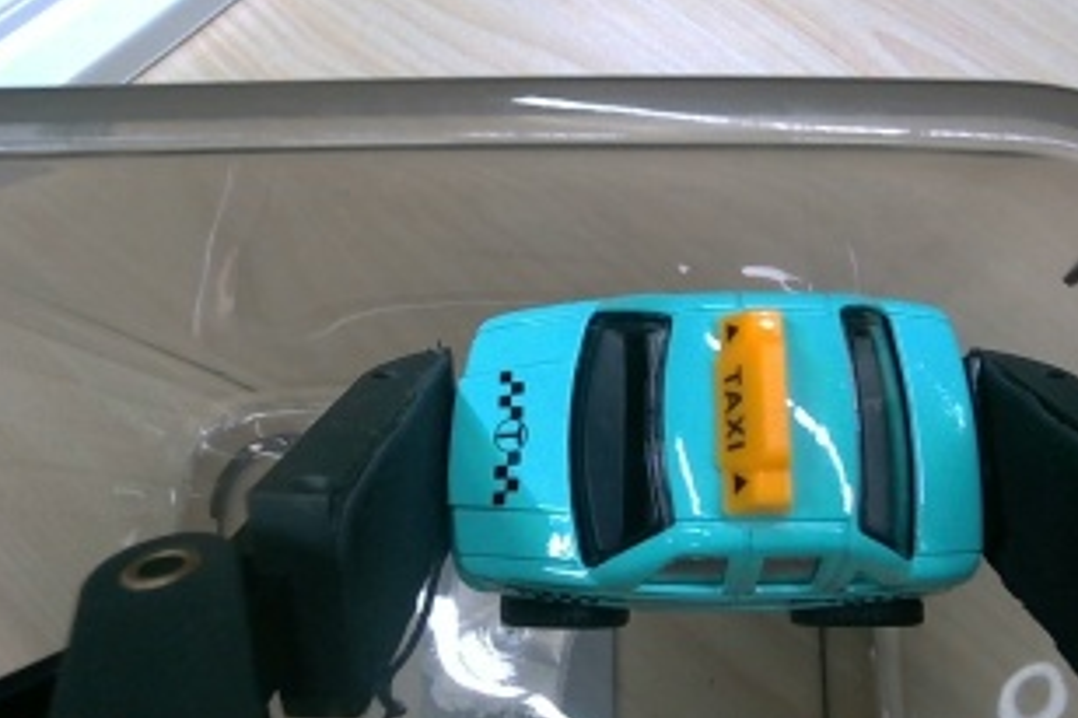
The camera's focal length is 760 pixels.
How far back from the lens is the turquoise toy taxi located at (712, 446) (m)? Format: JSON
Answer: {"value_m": 0.080}
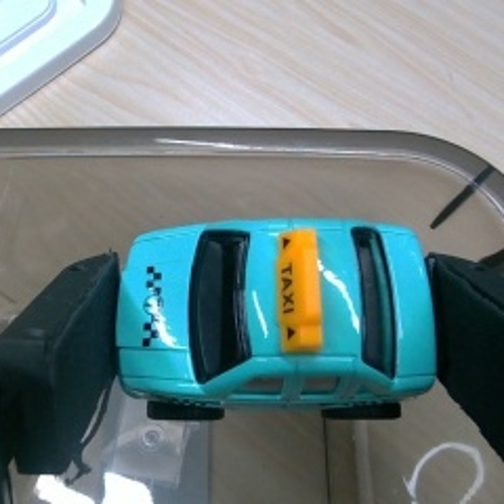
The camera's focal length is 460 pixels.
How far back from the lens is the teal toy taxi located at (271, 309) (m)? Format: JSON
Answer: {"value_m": 0.080}
